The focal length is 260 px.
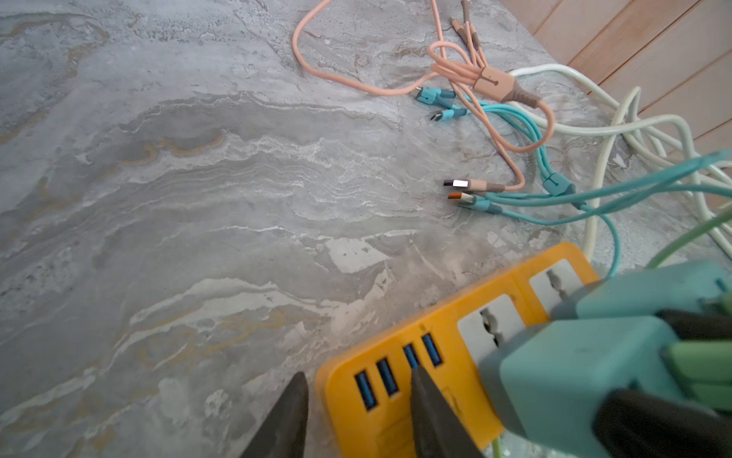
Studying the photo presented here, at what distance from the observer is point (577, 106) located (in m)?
0.31

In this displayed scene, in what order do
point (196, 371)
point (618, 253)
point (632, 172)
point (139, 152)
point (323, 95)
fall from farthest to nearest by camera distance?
point (632, 172)
point (618, 253)
point (323, 95)
point (139, 152)
point (196, 371)

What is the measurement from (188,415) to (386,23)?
299 mm

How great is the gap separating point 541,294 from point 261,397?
133 mm

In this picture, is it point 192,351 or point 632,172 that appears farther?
point 632,172

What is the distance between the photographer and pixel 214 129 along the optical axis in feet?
0.47

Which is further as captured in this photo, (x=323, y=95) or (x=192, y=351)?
(x=323, y=95)

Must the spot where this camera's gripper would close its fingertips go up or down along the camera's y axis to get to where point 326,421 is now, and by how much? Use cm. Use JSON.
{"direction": "down", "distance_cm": 2.4}

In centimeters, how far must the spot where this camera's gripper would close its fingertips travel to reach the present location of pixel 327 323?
3.4

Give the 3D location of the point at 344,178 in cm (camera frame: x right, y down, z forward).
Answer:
(-1.0, -3.2, 15.9)

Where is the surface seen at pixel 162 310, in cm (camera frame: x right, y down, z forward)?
(-8.1, 2.9, 10.5)

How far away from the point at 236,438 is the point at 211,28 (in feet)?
0.71

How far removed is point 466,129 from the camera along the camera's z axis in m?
0.22

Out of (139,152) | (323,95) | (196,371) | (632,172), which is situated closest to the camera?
(196,371)

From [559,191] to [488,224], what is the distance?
74 millimetres

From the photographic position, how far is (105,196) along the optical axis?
4.47 inches

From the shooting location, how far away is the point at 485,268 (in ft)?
0.55

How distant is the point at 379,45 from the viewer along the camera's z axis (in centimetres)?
22.2

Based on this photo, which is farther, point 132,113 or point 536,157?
point 536,157

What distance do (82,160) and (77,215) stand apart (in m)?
0.03

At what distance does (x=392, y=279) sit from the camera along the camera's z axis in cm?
14.4

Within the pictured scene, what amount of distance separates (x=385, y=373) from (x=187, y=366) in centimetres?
7.8

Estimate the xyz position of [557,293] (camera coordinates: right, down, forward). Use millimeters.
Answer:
(98, 27, 126)

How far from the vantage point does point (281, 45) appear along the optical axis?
18.4 cm

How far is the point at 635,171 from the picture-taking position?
0.29 meters

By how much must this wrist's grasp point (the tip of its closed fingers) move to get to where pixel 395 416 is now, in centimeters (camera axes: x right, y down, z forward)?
(1.2, 0.8, -0.7)

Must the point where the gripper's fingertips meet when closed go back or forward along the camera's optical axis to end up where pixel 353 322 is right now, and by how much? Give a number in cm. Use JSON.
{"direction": "forward", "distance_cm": 3.3}
